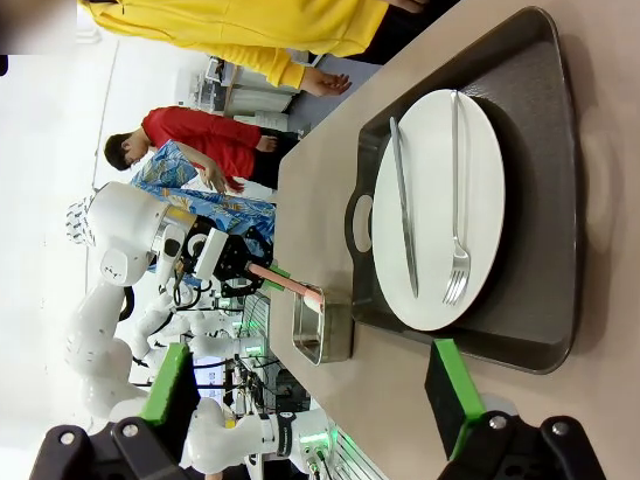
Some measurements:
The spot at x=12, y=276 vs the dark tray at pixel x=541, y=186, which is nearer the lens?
the dark tray at pixel x=541, y=186
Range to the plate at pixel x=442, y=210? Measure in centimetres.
42.6 centimetres
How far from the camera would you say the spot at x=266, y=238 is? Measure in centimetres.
187.0 centimetres
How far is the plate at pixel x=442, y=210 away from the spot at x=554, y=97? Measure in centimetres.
17.0 centimetres
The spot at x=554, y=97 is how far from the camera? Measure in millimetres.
294 millimetres
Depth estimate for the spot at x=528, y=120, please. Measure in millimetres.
324 millimetres
